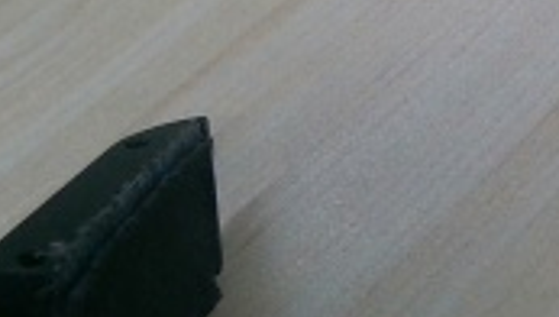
Question: Please report the distance between the lens and the point at (17, 82). Roughly is fine.
Answer: Approximately 5in.

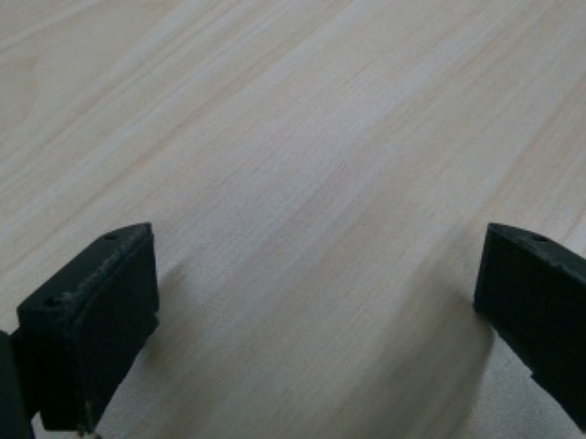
Question: Please report the distance between the lens and the point at (455, 359). Roughly is fine.
Answer: Approximately 4in.

